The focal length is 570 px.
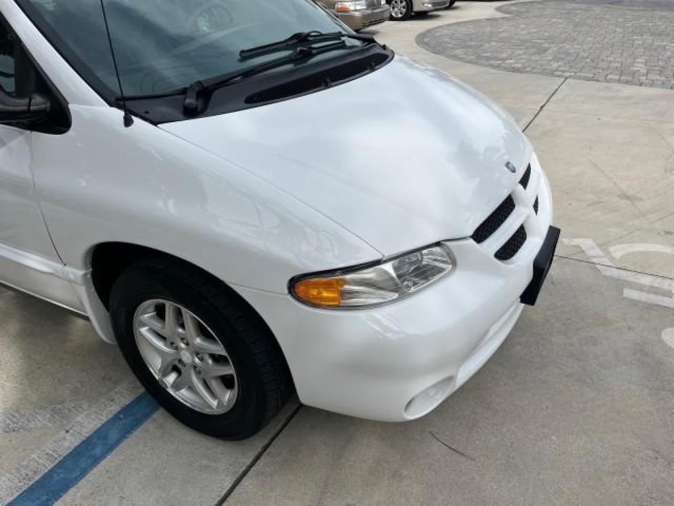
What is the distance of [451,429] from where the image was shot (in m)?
2.32

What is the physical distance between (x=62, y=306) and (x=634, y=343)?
2.62 metres

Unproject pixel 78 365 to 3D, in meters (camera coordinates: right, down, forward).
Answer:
(-1.23, 0.53, 2.72)

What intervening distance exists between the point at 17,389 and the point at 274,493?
1.33 m

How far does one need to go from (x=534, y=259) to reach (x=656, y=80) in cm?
634

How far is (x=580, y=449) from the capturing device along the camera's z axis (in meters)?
2.22

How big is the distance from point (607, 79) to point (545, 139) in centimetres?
270

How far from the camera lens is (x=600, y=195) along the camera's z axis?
426 centimetres

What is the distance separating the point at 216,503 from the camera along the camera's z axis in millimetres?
2057

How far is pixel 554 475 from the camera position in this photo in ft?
6.95

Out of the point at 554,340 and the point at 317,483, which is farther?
the point at 554,340

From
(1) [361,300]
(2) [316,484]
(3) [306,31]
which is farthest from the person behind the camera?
(3) [306,31]

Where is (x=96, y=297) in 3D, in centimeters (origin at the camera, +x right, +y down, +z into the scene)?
(-96, 18, 230)

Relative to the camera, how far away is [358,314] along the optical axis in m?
1.73

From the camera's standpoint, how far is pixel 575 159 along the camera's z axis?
4.92m

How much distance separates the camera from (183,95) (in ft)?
6.80

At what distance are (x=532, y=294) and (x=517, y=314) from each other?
0.14 meters

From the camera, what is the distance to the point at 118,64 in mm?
2105

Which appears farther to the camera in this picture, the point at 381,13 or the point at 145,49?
the point at 381,13

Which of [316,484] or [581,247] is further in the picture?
[581,247]

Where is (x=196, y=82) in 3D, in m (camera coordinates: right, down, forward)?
(-0.52, -0.63, 2.12)

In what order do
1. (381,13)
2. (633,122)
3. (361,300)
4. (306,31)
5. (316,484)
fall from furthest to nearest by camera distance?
(381,13) > (633,122) > (306,31) > (316,484) > (361,300)

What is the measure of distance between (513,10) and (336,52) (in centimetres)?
1269
